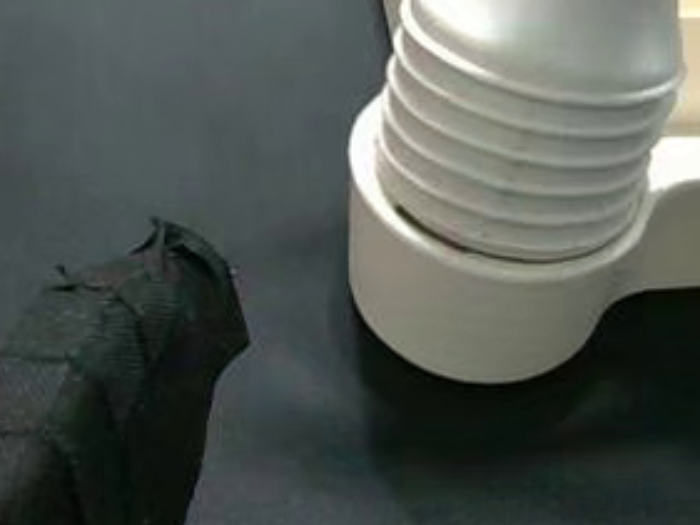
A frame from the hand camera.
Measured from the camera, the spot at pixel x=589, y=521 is 180 mm away.
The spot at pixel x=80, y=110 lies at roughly 241 mm from the camera.
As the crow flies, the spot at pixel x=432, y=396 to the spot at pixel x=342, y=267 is 35 mm.
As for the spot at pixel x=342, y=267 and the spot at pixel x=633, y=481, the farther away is the spot at pixel x=342, y=267.
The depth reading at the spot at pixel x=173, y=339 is 88 mm.
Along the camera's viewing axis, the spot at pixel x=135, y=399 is 81 mm out.
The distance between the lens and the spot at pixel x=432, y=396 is 195 mm.
